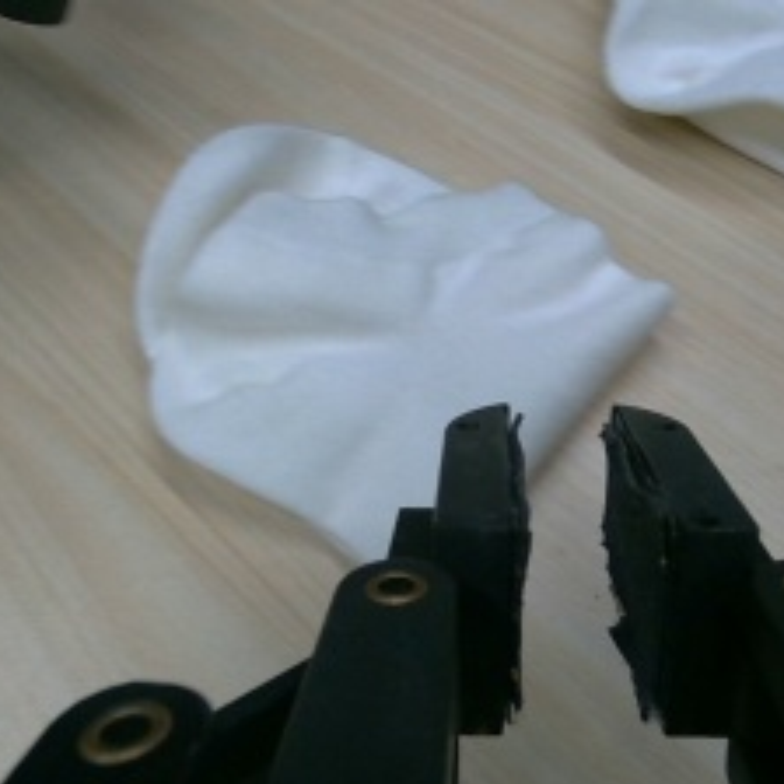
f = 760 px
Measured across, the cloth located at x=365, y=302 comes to 92 millimetres.
